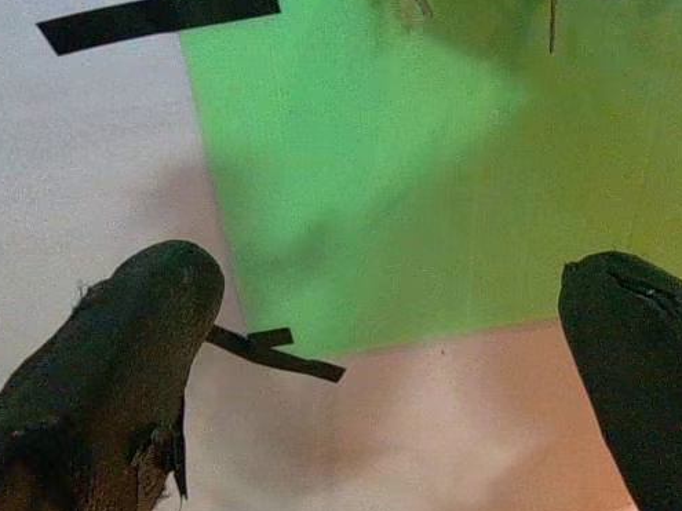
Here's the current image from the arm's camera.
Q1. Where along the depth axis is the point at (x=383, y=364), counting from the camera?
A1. Maybe 0.419 m.

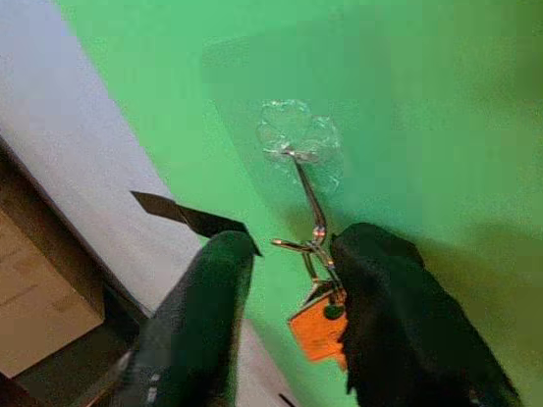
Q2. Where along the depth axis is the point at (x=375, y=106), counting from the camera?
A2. Maybe 0.077 m.

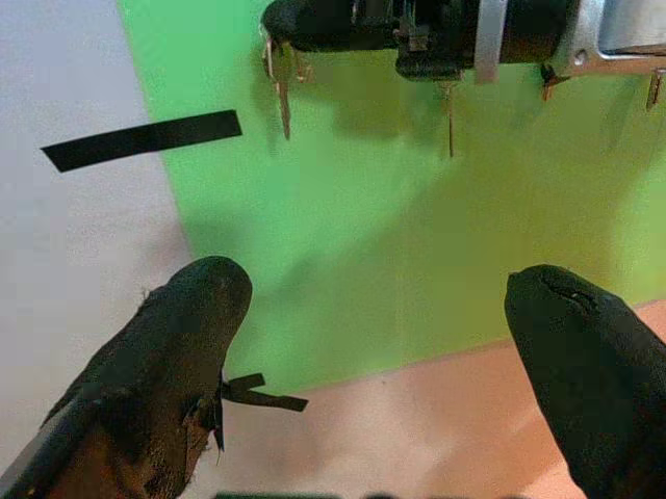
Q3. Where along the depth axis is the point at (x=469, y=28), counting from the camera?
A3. Maybe 0.168 m.

